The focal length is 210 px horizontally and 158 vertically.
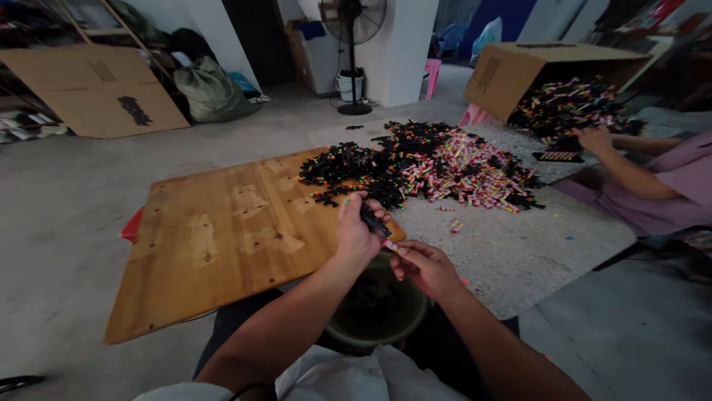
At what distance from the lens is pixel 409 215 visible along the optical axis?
62.9 centimetres

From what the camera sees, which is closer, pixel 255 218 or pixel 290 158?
pixel 255 218

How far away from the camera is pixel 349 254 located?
0.310 metres

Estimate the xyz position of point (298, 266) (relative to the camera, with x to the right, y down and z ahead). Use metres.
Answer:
(-0.138, 0.213, 0.495)

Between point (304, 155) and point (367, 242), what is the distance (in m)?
0.701

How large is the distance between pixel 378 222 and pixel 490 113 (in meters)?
1.473

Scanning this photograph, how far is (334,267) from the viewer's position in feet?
1.006

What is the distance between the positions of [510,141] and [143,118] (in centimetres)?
323.8

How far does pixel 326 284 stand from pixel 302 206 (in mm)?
412

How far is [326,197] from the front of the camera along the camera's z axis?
0.681m

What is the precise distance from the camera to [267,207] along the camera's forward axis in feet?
2.204

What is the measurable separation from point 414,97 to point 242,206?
9.325 ft

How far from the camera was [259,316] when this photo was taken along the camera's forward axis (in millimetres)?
279

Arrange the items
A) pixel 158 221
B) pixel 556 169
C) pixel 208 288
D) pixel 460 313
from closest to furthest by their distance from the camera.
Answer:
pixel 460 313 < pixel 208 288 < pixel 158 221 < pixel 556 169

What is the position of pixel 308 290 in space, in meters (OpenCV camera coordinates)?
(-0.069, 0.173, 0.291)

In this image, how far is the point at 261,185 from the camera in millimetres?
770

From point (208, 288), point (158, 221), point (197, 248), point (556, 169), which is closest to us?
point (208, 288)

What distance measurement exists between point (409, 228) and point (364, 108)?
2.727 m

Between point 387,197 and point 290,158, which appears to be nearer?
point 387,197

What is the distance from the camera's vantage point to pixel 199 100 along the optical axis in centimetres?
214.6

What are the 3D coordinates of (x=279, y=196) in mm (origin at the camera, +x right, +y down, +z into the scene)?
(-257, -13, 711)

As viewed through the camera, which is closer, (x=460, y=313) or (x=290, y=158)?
(x=460, y=313)

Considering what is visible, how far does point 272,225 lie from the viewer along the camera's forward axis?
24.05 inches
